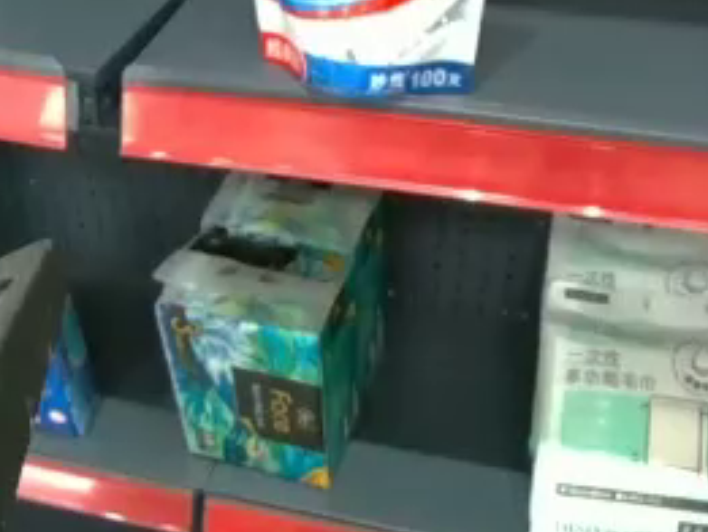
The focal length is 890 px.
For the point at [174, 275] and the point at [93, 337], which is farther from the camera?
the point at [93, 337]
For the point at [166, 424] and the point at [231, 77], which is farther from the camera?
the point at [166, 424]
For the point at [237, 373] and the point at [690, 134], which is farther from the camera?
the point at [237, 373]
